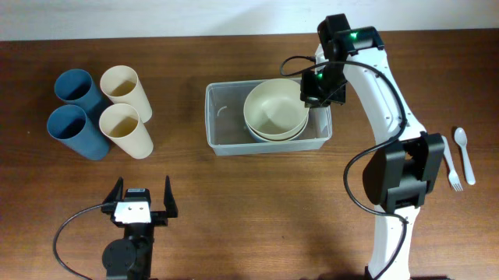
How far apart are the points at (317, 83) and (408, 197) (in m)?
0.31
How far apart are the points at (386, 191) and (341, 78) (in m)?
0.26
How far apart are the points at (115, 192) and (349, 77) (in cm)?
50.7
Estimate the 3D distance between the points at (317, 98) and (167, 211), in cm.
39.9
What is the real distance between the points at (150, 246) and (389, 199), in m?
0.45
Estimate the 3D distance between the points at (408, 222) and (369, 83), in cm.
24.0
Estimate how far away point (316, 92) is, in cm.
77.5
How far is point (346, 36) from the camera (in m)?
0.62
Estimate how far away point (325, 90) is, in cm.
75.6
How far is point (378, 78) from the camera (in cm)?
57.4
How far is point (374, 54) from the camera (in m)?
0.60
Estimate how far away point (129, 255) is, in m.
0.59
